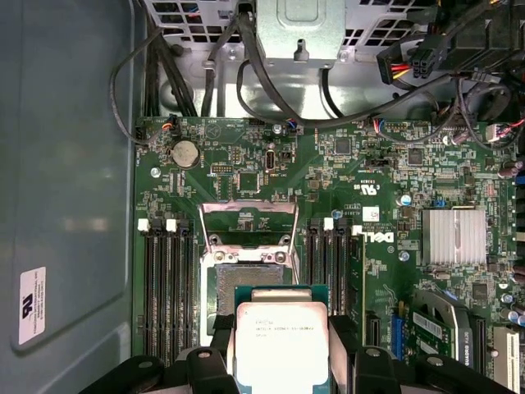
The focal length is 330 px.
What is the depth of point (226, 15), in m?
0.224
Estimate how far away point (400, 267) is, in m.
0.254
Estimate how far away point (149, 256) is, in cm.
24.6
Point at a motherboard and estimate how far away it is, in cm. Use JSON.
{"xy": [404, 226], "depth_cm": 25.4}
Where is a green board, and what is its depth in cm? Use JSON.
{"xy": [345, 172], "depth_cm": 25.5}
